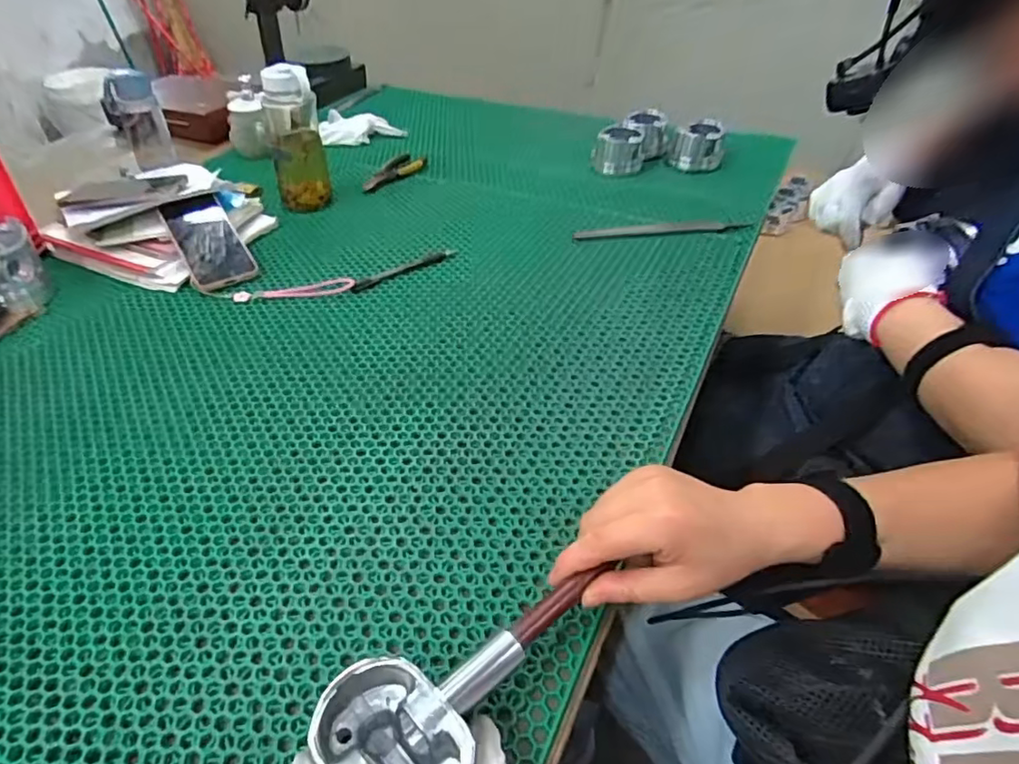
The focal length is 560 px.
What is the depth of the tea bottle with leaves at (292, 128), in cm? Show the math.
Opposite edges: (281, 62), (309, 213)
True size ≈ 22.1 cm
Apparent size = √((309 − 281)² + (213 − 62)²) = 154 px
Distance = focal length × true size ÷ apparent size = 560 × 22.1 ÷ 154 = 80.4 cm
